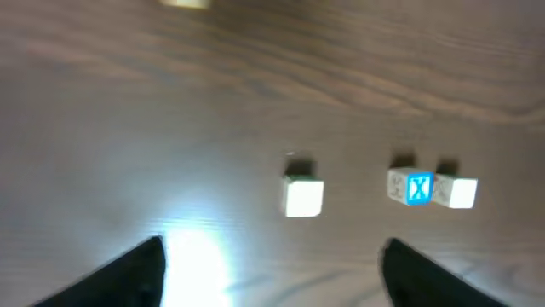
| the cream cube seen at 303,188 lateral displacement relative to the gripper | 2.6 centimeters to the right. |
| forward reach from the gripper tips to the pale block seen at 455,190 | 17.0 centimeters. |
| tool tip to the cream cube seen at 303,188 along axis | 13.7 centimeters. |
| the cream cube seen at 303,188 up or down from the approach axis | Down. |
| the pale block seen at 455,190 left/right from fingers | 18.9 centimeters to the right. |
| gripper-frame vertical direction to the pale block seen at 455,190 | Down. |
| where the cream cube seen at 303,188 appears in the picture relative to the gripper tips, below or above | Above. |
